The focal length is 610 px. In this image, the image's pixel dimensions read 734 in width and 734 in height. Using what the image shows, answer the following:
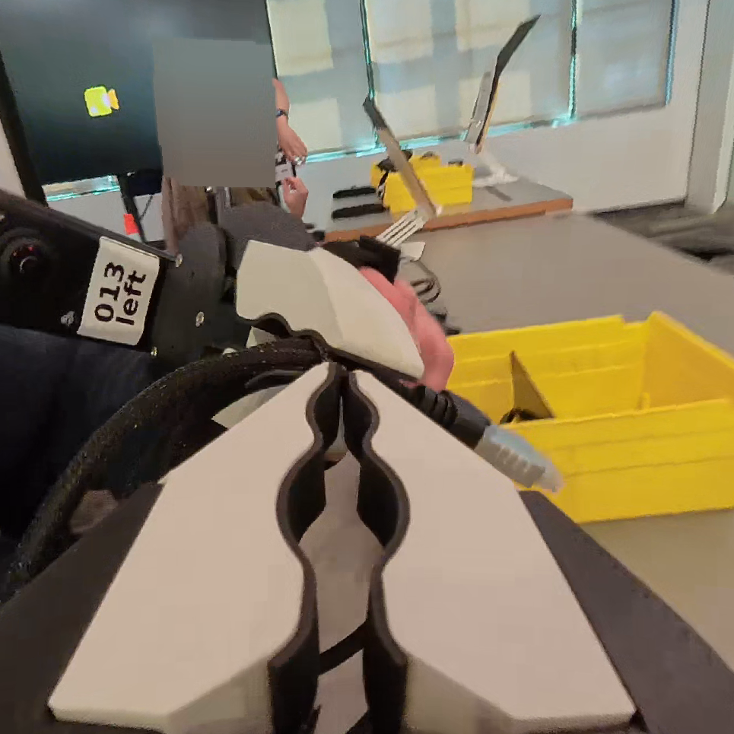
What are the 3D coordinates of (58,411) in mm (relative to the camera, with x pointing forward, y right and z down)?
(426, -221, 35)

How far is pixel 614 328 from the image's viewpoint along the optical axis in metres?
0.636

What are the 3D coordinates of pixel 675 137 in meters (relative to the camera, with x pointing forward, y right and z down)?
(5.130, 2.384, -1.732)

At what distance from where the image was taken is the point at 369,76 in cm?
493.2

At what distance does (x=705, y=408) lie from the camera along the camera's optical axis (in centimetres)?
44.4

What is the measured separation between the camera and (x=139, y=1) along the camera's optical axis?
11.116ft

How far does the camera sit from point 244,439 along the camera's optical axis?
0.104m

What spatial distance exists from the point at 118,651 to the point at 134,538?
1.9cm

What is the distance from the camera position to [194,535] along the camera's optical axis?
0.082 meters

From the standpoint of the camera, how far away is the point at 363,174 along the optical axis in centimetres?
464.3

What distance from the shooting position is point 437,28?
4844 millimetres
